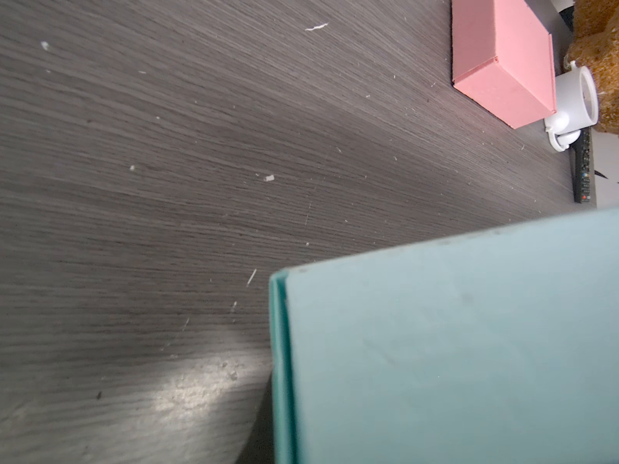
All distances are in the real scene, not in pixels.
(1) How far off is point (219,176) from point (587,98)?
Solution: 0.611 m
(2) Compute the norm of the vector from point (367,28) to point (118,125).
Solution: 0.207 m
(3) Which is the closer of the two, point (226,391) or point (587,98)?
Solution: point (226,391)
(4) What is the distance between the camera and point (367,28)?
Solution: 0.218 m
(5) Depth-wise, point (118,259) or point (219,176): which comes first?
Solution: point (118,259)
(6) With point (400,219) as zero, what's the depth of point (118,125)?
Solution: -0.106 m
